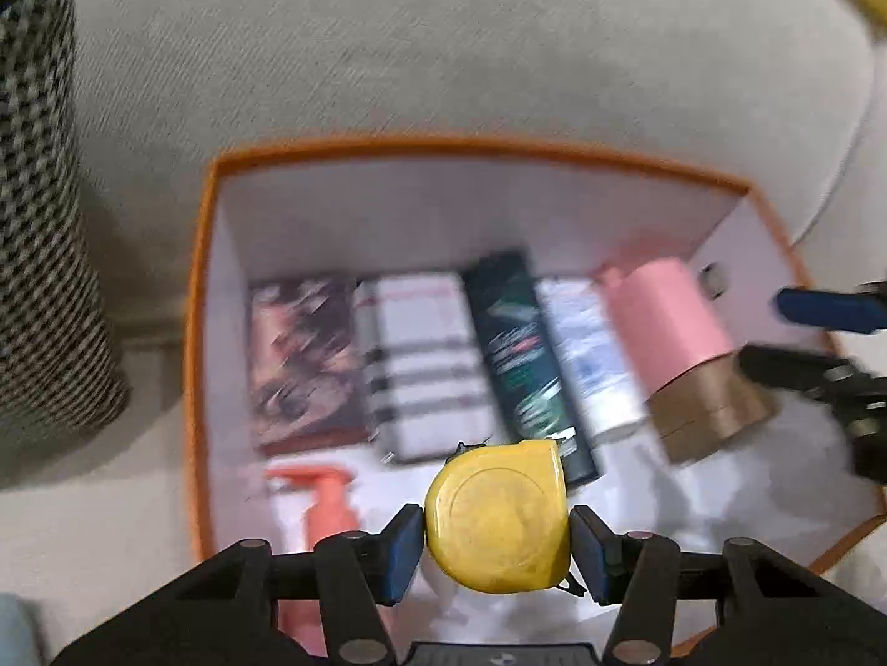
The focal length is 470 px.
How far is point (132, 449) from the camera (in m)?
0.185
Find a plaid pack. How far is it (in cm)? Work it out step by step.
Pixel: (424, 378)
Edges: (363, 381), (478, 348)
Size in the image = sqrt((478 - 363)**2 + (381 - 348)**2) = 120 px
Real size ~ 6.2 cm
Depth = focal length * real size / size in the image = 470 * 6.2 / 120 = 24.3 cm
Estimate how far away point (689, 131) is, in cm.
21.8
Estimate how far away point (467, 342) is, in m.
0.246
